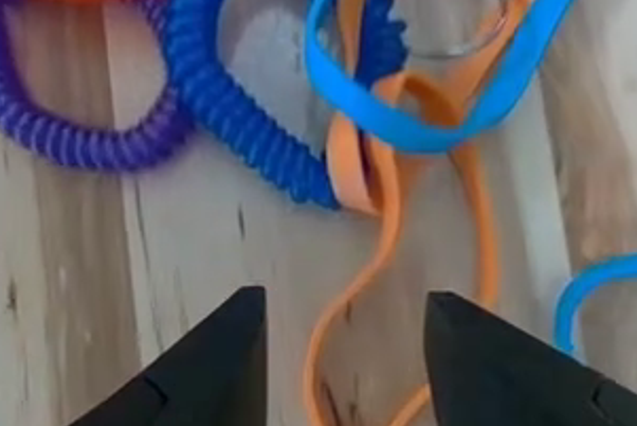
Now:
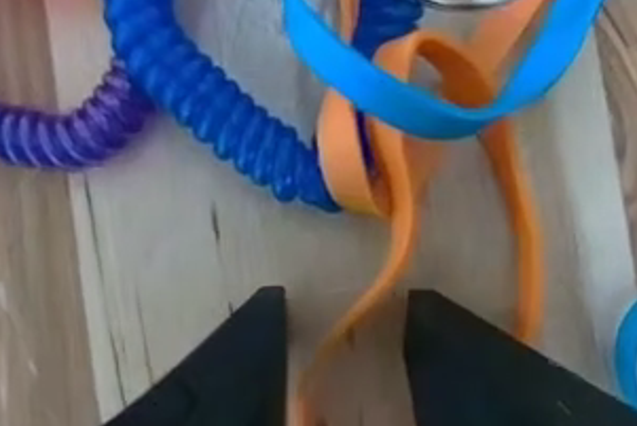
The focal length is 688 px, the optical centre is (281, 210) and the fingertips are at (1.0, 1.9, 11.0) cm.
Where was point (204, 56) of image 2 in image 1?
[238, 87]
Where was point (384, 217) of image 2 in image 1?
[377, 215]
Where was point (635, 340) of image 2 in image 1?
[570, 316]
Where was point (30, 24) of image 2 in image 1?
[93, 58]
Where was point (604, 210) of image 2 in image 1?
[545, 211]
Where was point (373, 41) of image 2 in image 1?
[370, 77]
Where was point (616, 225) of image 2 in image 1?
[555, 223]
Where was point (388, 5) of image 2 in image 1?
[381, 51]
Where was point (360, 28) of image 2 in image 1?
[360, 68]
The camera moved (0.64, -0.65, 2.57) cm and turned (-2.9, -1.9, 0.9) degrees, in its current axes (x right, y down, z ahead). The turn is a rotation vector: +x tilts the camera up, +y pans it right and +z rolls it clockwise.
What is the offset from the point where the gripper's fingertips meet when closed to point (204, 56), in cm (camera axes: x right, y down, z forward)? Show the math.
In image 1: (238, 87)
Lens distortion: small
Without the rotation = (238, 87) rotated by (2.9, 1.9, -0.9) degrees = (258, 51)
Disparity in x = 258 - 204 = 54 px
Pixels from centre = 258 - 281 = -23 px
Depth = (focal length · move right - pixels from centre · move ahead) / disparity = (688 · 0.64 - (-23) · 2.57) / 54 = (440.32 - (-59.11)) / 54 = 499.43 / 54 = 9.2 cm
Right of the camera = (x - centre x) · depth / focal length = (204 - 281) · 9.2 / 688 = -1.0 cm
Down from the camera = (y - centre y) · depth / focal length = (56 - 210) · 9.2 / 688 = -2.1 cm
Offset = (right, down, depth) - fingertips = (-1.0, -2.1, 9.2) - (1.0, 1.9, 11.0) = (-2.0, -4.0, -1.8) cm
Is that point where the fingertips would close? no
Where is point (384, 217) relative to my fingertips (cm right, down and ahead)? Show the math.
In image 1: (377, 215)
Lens distortion: small
Without the rotation = (377, 215) rotated by (2.9, 1.9, -0.9) degrees = (400, 178)
Disparity in y = 178 - 217 = -39 px
Pixels from centre = 178 - 210 = -32 px
Depth = (focal length · move down - pixels from centre · move ahead) / disparity = (688 · (-0.65) - (-32) · 2.57) / (-39) = (-447.2 - (-82.24)) / (-39) = -364.96 / (-39) = 9.4 cm
Right of the camera = (x - centre x) · depth / focal length = (384 - 281) · 9.4 / 688 = 1.4 cm
Down from the camera = (y - centre y) · depth / focal length = (217 - 210) · 9.4 / 688 = 0.1 cm
Offset = (right, down, depth) - fingertips = (1.4, 0.1, 9.4) - (1.0, 1.9, 11.0) = (0.4, -1.8, -1.6) cm
Is that point where the fingertips would close? no
